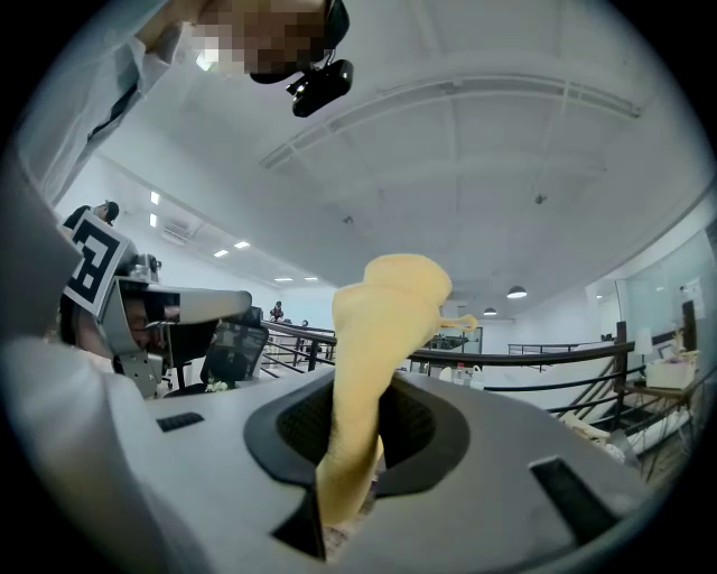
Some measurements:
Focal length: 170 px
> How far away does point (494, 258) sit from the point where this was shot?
3.91 metres
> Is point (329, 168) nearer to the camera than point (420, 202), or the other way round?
point (329, 168)
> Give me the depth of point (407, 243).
4.30 metres
